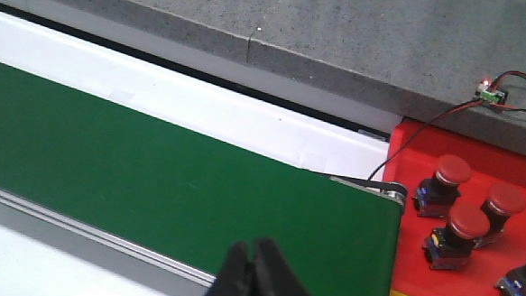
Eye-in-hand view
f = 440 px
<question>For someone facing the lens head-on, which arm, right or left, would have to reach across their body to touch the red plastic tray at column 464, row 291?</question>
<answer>right</answer>
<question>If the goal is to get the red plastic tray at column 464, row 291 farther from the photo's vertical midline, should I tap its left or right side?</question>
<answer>left</answer>
